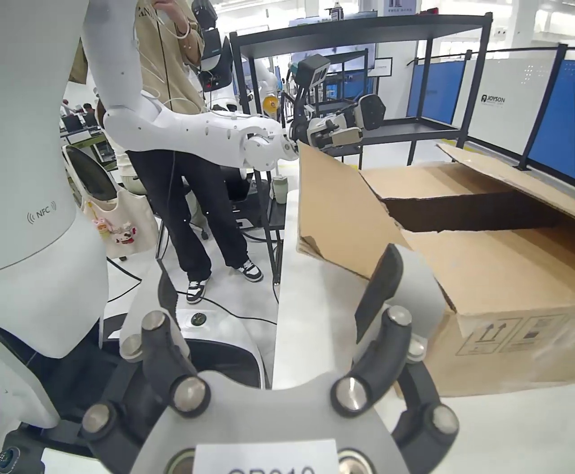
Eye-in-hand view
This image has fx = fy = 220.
distance from camera to point (308,463) (centimetres)? Number only.
Answer:
5.3
Say the depth of point (334,333). I need it in centimetres. Number only.
Answer:
31.3
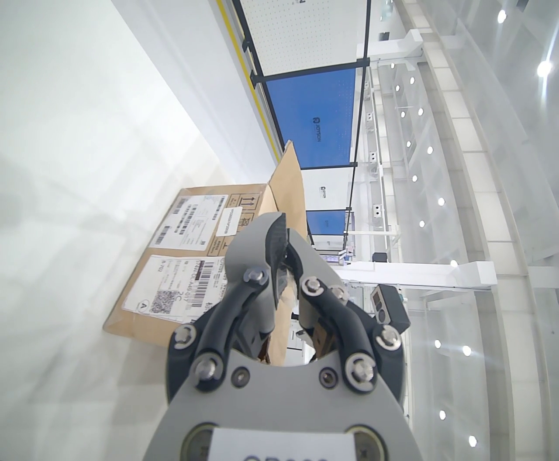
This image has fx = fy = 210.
distance from camera to point (260,91) (centimetres)? Number only.
Answer:
232.2
Say the depth of point (255,86). I need it in centimetres. Number only.
Answer:
218.7
